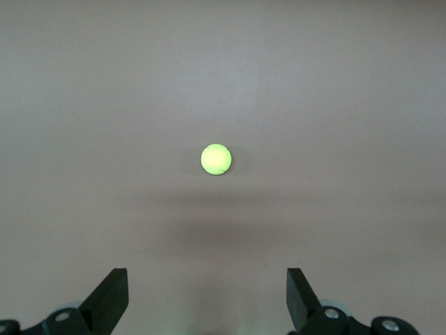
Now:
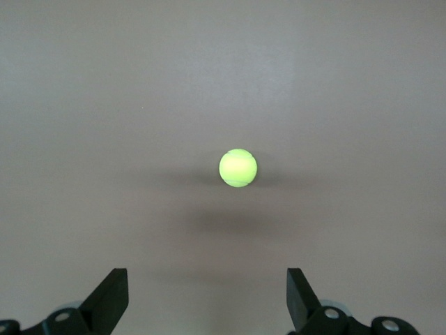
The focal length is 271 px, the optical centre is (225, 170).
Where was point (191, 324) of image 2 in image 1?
[183, 296]
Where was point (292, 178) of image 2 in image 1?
[261, 167]
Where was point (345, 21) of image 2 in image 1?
[295, 42]
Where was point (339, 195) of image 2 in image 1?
[299, 179]
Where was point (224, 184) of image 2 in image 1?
[205, 173]
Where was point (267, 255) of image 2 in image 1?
[244, 232]
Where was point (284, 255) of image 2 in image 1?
[258, 232]
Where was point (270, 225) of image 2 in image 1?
[245, 206]
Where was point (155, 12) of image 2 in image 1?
[145, 38]
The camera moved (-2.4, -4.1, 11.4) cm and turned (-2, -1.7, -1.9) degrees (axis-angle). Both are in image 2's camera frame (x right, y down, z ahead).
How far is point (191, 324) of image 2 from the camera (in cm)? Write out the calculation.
In image 1: (183, 296)
Lens distortion: small
Corrected for the turn = (183, 296) rotated by (2, 1.7, 1.9) degrees = (188, 283)
Parallax in y = 283 − 324 = -41 px
Pixels from centre = 283 − 170 = 113 px
Depth = (focal length × move down − pixels from centre × move ahead) / parallax = (271 × (-4.1) − 113 × 11.4) / (-41) = (-1111.1 − 1288.2) / (-41) = -2399.3 / (-41) = 58.5 cm
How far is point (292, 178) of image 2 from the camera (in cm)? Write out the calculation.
In image 1: (261, 167)
Lens distortion: small
Corrected for the turn = (261, 167) rotated by (2, 1.7, 1.9) degrees = (269, 159)
Parallax in x = 269 − 292 = -23 px
Pixels from centre = 269 − 225 = 44 px
Depth = (focal length × move right − pixels from centre × move ahead) / parallax = (271 × (-2.4) − 44 × 11.4) / (-23) = (-650.4 − 501.6) / (-23) = -1152 / (-23) = 50.1 cm
